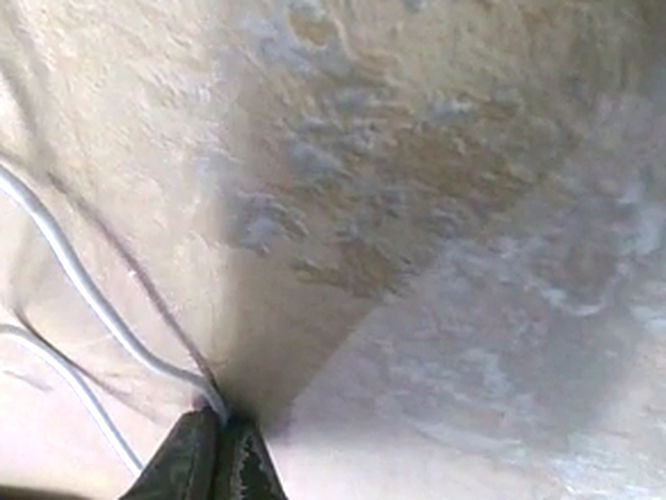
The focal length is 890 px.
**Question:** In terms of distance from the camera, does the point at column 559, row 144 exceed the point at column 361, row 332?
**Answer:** No.

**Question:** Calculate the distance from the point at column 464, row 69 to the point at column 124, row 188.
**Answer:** 4.3 cm.

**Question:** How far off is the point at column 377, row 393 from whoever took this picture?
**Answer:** 12.3 cm.

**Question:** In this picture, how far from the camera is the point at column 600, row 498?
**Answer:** 13.3 cm.

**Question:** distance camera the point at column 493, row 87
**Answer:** 7.0 cm.

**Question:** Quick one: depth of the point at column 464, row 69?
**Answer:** 6.9 cm.

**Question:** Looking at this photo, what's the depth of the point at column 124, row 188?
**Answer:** 9.5 cm.

